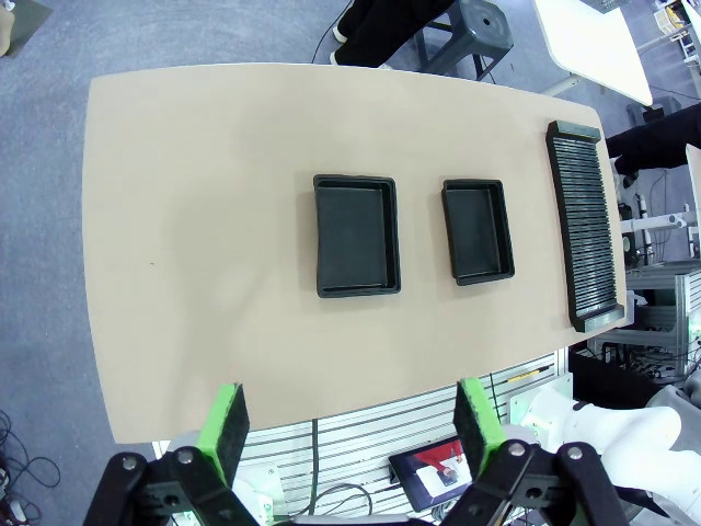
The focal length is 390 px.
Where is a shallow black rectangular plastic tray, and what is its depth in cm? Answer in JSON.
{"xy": [356, 207], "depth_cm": 64.5}
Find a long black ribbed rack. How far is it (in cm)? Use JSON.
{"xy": [575, 167], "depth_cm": 80.3}
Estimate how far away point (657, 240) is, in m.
2.425
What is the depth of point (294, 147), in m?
0.615
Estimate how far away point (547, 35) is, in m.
0.855
